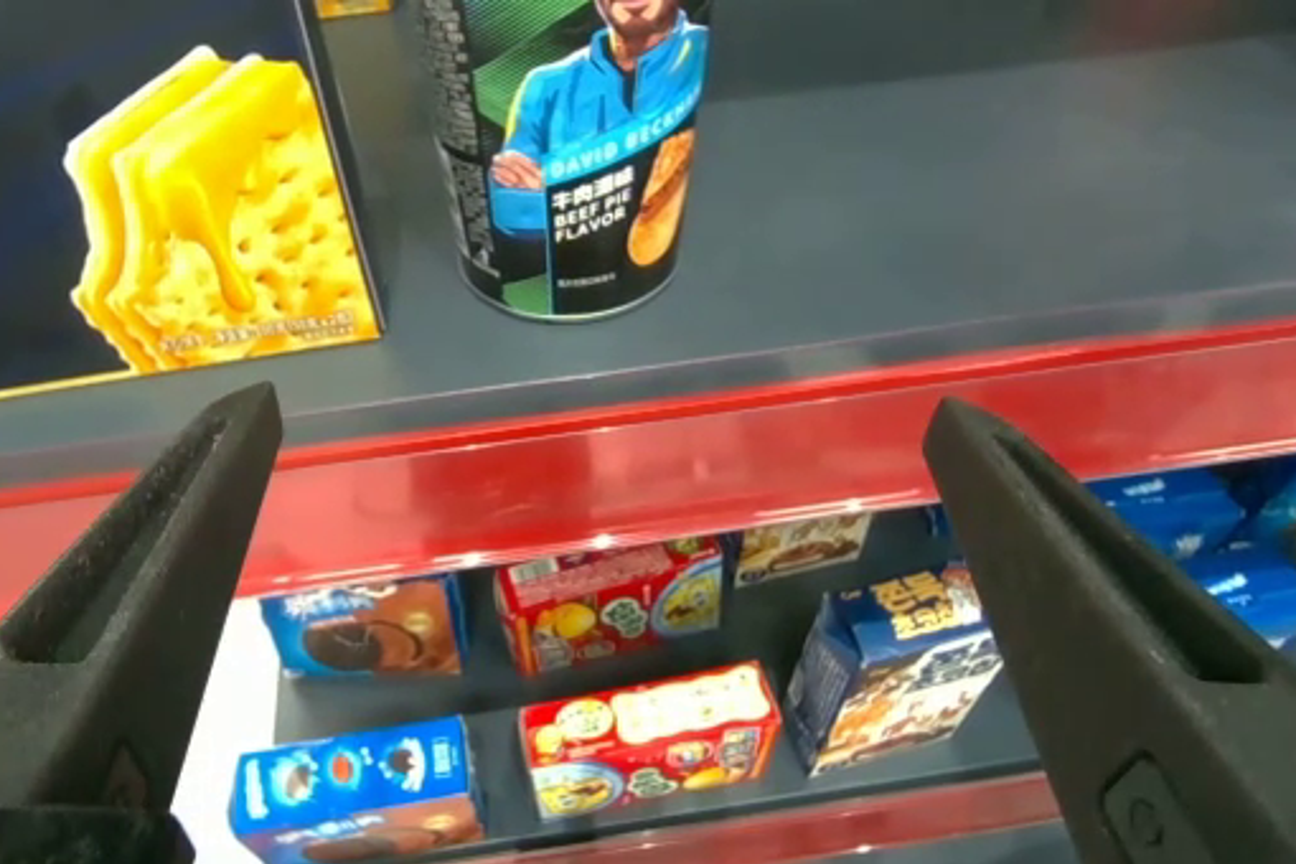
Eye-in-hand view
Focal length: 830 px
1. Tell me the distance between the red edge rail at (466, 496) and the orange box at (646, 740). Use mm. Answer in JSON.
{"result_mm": 296}
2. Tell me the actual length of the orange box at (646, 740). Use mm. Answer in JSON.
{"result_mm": 142}
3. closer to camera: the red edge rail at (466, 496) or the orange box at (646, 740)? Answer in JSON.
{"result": "red edge rail"}
